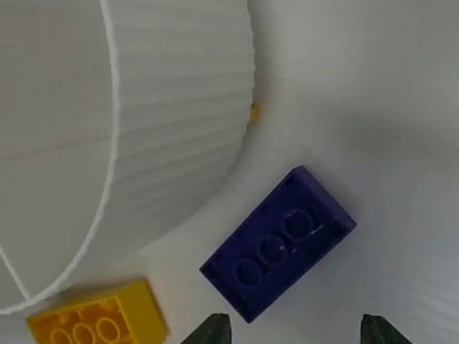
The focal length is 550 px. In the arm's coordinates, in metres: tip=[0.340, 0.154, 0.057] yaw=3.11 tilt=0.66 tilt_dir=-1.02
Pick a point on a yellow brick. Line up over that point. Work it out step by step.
Yellow brick: at (115, 326)
Spot straight below the gripper: (371, 245)
Error right in the image ≈ -0.112 m
Error up in the image ≈ -0.046 m
Image right, in the arm's axes = (cos(yaw), sin(yaw)) = (cos(3.11), sin(3.11)) = (-1.000, 0.032)
Image up, in the arm's axes = (-sin(yaw), cos(yaw)) = (-0.032, -1.000)
Move = error right × image right + error up × image up = -0.112 × (-1.000, 0.032) + (-0.046) × (-0.032, -1.000) = (0.113, 0.042) m
Goal = tip + move = (0.340, 0.154) + (0.113, 0.042) = (0.453, 0.196) m
Distance to move = √(0.113² + 0.042²) = 0.121 m
Lined up before the move (within 0.02 m)? 0.121 ≥ 0.02, so no
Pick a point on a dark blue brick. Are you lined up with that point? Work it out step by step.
Dark blue brick: at (299, 223)
Spot straight below the gripper: (371, 245)
Error right in the image ≈ -0.026 m
Error up in the image ≈ 0.008 m
Image right, in the arm's axes = (cos(yaw), sin(yaw)) = (cos(3.11), sin(3.11)) = (-1.000, 0.032)
Image up, in the arm's axes = (-sin(yaw), cos(yaw)) = (-0.032, -1.000)
Move = error right × image right + error up × image up = -0.026 × (-1.000, 0.032) + 0.008 × (-0.032, -1.000) = (0.026, -0.009) m
Goal = tip + move = (0.340, 0.154) + (0.026, -0.009) = (0.366, 0.145) m
Distance to move = √(0.026² + (-0.009)²) = 0.028 m
Lined up (within 0.02 m)? 0.028 ≥ 0.02, so no
